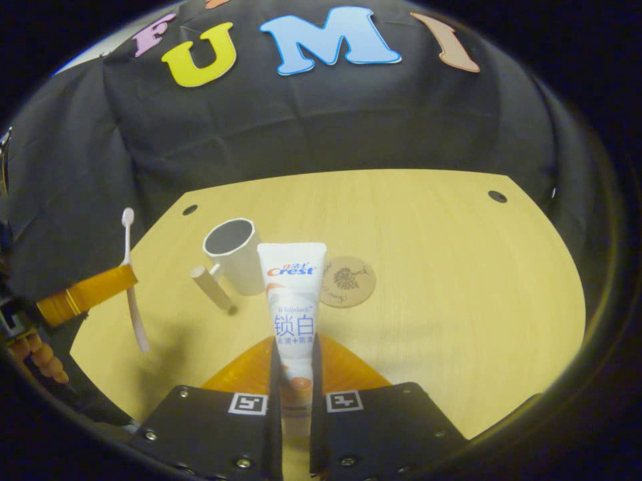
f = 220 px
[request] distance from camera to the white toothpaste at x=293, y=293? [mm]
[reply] 118
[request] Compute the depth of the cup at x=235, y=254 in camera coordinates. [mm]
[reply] 228
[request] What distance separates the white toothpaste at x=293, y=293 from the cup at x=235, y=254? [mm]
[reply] 138
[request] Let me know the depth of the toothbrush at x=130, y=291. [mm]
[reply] 133
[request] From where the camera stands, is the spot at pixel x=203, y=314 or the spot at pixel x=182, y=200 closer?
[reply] spot at pixel x=203, y=314
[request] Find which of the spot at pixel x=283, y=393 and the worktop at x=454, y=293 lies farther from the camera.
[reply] worktop at x=454, y=293
